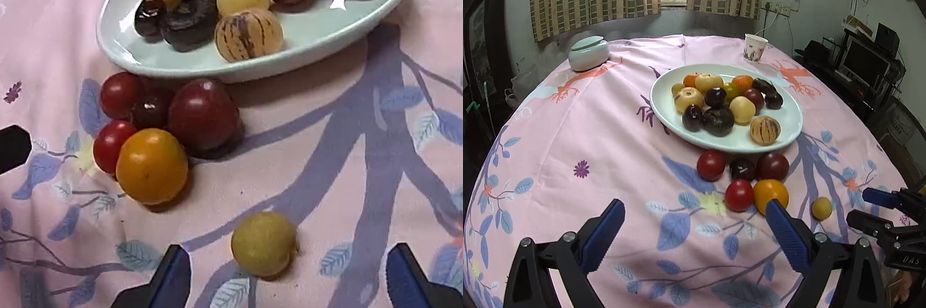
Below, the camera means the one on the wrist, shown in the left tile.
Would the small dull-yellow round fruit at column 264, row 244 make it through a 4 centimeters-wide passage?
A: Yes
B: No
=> A: Yes
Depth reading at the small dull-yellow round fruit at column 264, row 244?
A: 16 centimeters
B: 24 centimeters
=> A: 16 centimeters
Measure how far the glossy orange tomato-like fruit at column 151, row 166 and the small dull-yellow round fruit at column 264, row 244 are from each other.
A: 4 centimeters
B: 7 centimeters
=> B: 7 centimeters
